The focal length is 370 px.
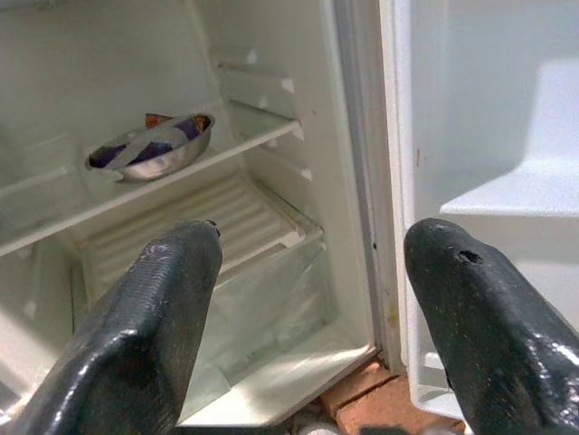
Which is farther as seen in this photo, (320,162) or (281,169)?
(281,169)

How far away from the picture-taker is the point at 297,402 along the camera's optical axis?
1.891ft

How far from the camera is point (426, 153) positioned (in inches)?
12.14

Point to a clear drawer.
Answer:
[262,309]

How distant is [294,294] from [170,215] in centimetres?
26.9

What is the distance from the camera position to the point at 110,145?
0.505 meters

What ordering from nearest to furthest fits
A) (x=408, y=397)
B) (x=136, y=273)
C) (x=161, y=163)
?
(x=136, y=273)
(x=161, y=163)
(x=408, y=397)

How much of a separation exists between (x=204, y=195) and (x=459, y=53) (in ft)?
1.707

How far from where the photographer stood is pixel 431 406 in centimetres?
49.5

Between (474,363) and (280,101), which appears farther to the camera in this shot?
(280,101)

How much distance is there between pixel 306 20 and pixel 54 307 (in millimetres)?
473

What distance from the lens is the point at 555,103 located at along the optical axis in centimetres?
30.5

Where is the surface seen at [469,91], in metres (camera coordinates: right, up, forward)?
(0.152, 0.108, 0.316)

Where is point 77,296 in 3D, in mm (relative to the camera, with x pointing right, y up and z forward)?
(-334, -124, 569)

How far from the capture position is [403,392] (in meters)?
0.601

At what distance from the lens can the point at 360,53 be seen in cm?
35.2

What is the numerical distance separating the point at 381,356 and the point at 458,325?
0.605 meters

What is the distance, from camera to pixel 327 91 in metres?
0.412
